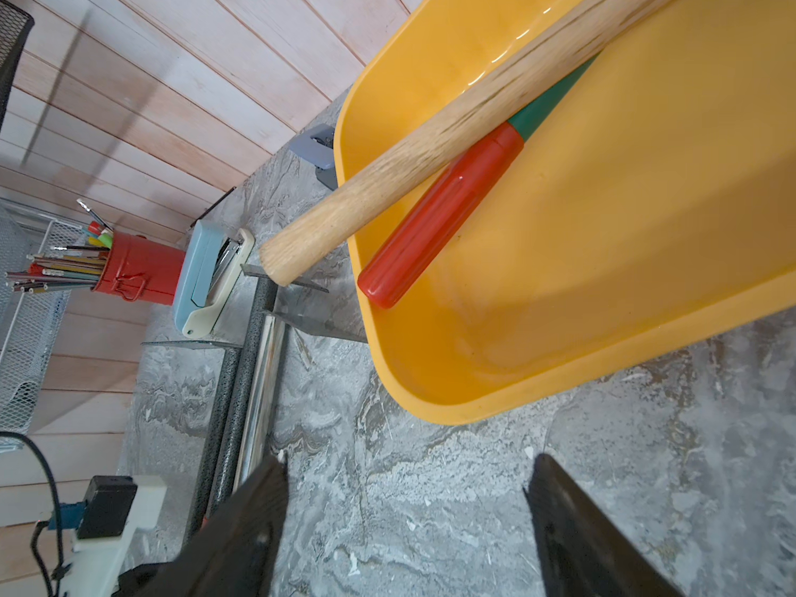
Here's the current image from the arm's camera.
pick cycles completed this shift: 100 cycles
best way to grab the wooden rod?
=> pinch across the shaft near its free end
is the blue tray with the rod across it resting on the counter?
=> the tray is yellow, not blue
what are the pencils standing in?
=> a red metal cup
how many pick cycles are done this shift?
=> 100 cycles
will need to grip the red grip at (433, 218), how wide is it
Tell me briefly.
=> About 1.0 inches across.
